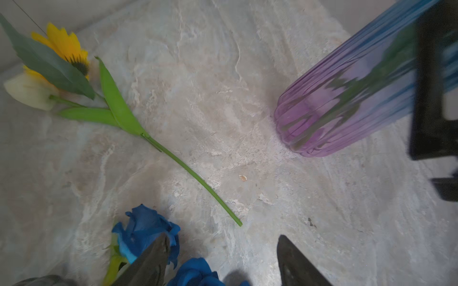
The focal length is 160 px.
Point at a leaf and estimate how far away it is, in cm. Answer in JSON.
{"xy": [99, 115], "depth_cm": 20.6}
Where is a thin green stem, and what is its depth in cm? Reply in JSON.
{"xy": [153, 142], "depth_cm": 21.5}
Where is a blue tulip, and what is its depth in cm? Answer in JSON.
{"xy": [147, 229], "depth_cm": 15.5}
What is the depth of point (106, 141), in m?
0.21
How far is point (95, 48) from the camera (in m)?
0.23
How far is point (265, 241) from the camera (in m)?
0.21
